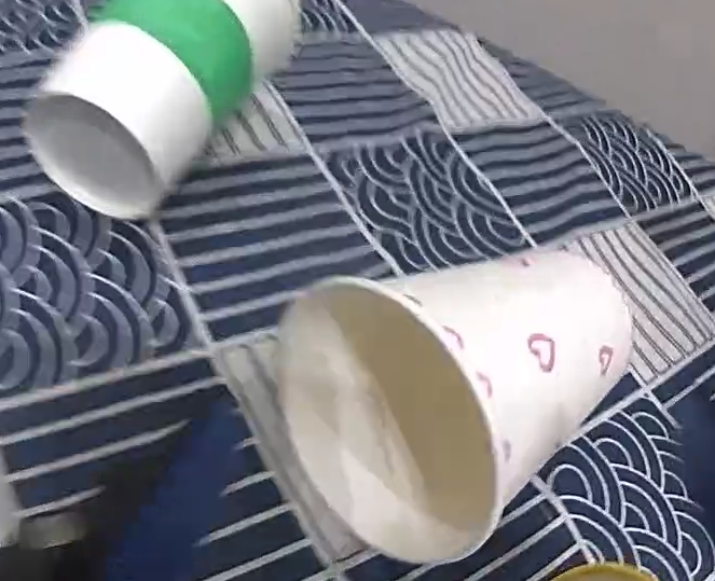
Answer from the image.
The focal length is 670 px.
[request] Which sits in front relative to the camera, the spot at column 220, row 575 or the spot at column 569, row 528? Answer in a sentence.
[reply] Of the spot at column 220, row 575 and the spot at column 569, row 528, the shallower in depth is the spot at column 220, row 575.
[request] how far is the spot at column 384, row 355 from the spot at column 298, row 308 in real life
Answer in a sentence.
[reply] Measured point to point, the spot at column 298, row 308 and the spot at column 384, row 355 are 2.5 cm apart.
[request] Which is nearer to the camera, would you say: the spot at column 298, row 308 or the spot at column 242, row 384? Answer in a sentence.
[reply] The nearer to the camera, of the spot at column 298, row 308 and the spot at column 242, row 384, is the spot at column 298, row 308.
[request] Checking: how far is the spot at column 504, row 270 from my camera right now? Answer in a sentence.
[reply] The spot at column 504, row 270 has a depth from the camera of 16.9 cm.
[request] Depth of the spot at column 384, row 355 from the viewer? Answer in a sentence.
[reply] The distance between the lens and the spot at column 384, row 355 is 15.6 cm.
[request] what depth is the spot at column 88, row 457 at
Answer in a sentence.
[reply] The distance between the lens and the spot at column 88, row 457 is 16.6 cm.
